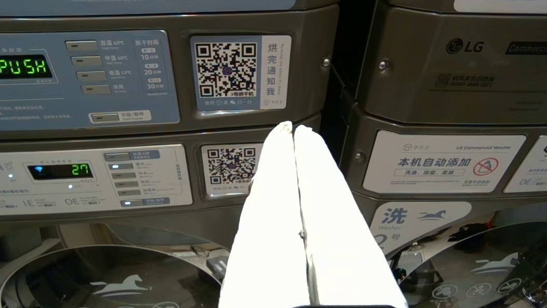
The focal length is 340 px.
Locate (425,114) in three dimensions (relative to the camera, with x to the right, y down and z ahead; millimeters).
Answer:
(182, -48, 416)

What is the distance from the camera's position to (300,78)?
37.8 centimetres

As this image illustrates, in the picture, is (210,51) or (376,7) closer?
(210,51)

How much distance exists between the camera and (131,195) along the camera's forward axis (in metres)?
0.439

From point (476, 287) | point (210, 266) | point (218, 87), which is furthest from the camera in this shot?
point (476, 287)

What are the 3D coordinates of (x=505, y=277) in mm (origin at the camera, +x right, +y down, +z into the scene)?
(488, 260, 728)

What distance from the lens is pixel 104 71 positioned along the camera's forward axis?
32.8 centimetres

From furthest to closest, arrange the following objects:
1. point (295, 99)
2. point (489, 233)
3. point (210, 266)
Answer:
point (489, 233) > point (210, 266) > point (295, 99)

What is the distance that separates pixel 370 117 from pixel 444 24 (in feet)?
0.438

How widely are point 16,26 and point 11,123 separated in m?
0.113

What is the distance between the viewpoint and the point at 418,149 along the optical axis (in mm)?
454

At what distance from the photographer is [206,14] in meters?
0.313

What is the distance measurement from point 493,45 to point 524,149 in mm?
181

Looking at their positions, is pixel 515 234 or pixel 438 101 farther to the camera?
pixel 515 234

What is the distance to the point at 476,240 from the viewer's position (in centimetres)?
63.4

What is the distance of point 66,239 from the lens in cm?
50.2

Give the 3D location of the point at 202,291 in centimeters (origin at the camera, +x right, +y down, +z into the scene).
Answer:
(-13.8, 26.3, 64.7)

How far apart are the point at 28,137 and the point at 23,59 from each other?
0.095 meters

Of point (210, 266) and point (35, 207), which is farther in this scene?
point (210, 266)

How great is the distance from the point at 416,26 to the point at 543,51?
14.1 centimetres

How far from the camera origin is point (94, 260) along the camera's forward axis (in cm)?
56.9

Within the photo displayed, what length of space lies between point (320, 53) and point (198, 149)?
0.180 metres

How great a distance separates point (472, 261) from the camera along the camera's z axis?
0.678 metres
